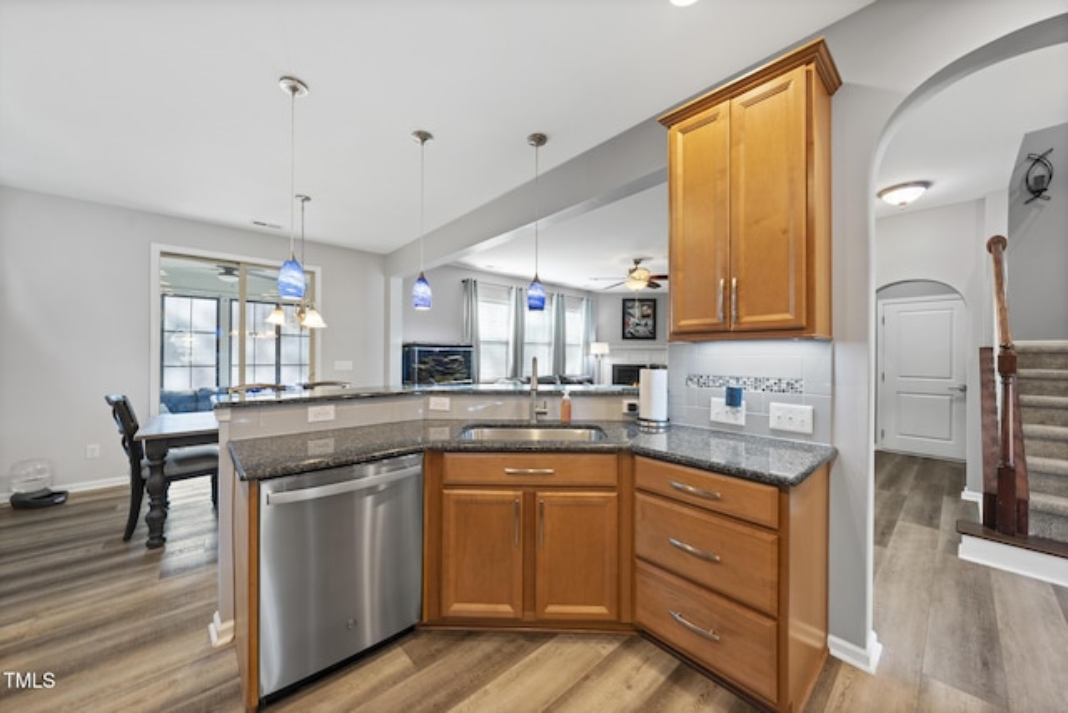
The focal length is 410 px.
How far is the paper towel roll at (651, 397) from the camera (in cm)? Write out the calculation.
Endpoints: (653, 367), (653, 424)
True size ≈ 30.9 cm
Size in pixels = 424 − 367 = 57 px
Depth = focal length × true size / size in pixels = 410 × 30.9 / 57 = 222.3 cm
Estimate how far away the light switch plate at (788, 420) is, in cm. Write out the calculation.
Endpoints: (768, 416), (813, 420)
True size ≈ 20.4 cm
Size in pixels = √((813 − 768)² + (420 − 416)²) = 45 px
Depth = focal length × true size / size in pixels = 410 × 20.4 / 45 = 185.9 cm
